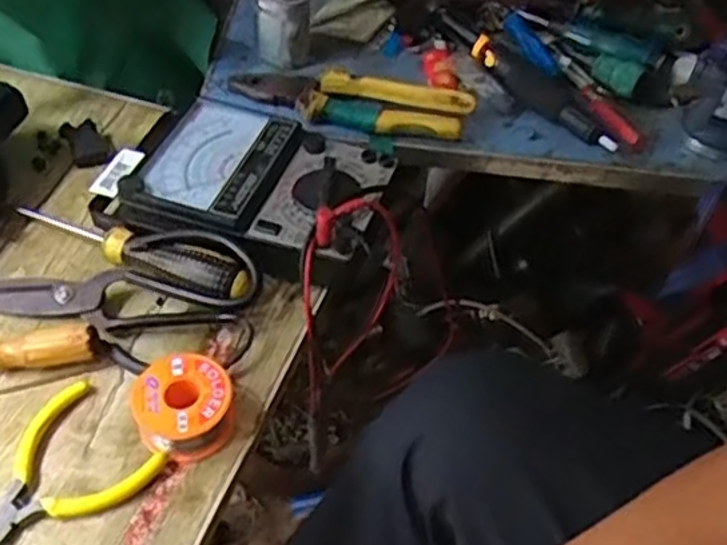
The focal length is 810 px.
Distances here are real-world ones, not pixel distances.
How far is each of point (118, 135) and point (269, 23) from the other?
6.54 inches

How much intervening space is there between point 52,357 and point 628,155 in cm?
46.8

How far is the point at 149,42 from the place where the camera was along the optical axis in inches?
28.26

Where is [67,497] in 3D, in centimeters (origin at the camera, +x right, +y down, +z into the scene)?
(-15.6, 11.9, 42.8)

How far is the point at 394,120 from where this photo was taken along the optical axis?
64.9cm

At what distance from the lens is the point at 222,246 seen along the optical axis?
518 mm

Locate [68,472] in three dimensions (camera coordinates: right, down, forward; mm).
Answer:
(-162, 110, 446)

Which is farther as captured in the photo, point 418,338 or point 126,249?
point 418,338

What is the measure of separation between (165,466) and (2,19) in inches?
14.95

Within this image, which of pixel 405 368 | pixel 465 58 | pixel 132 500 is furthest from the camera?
pixel 405 368

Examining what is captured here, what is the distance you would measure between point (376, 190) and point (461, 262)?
429 millimetres

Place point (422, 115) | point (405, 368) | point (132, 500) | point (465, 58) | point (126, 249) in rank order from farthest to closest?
point (405, 368)
point (465, 58)
point (422, 115)
point (126, 249)
point (132, 500)

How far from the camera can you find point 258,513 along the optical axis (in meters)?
0.922

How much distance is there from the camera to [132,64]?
2.436ft

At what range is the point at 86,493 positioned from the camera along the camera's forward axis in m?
0.436

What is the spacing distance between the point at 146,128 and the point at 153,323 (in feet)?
0.643

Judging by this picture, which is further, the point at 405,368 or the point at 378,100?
the point at 405,368

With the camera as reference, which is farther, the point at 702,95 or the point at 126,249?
the point at 702,95

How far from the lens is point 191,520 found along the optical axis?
434 mm

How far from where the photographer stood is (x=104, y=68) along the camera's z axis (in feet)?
2.425

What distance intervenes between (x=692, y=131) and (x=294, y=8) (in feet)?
1.138

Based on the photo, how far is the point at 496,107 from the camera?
0.695 m

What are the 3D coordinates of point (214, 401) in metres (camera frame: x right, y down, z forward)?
(-0.082, 0.071, 0.448)
